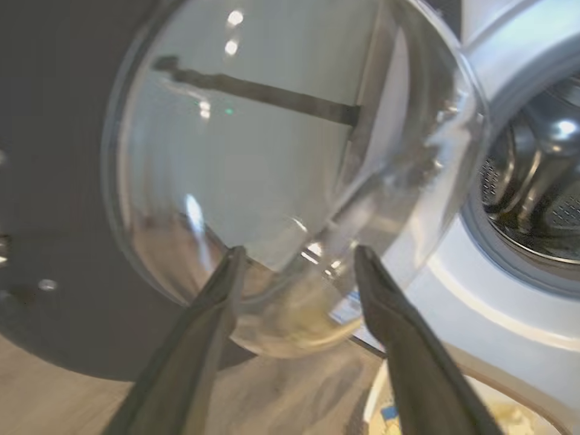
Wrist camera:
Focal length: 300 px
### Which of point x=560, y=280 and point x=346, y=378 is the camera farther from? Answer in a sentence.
Of point x=560, y=280 and point x=346, y=378, the more remote from the camera is point x=346, y=378.

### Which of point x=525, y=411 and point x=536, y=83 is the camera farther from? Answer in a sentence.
Of point x=525, y=411 and point x=536, y=83, the more remote from the camera is point x=525, y=411.

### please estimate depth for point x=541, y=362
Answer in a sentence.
Point x=541, y=362 is at a depth of 438 millimeters.

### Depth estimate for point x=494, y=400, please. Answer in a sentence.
Seen from the camera, point x=494, y=400 lies at a depth of 453 millimeters.

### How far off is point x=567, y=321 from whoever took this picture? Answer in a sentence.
The distance between the lens and point x=567, y=321 is 404 millimeters.

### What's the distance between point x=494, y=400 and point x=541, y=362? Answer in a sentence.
Measured in 3D, the distance from point x=494, y=400 to point x=541, y=362 is 94 millimeters.

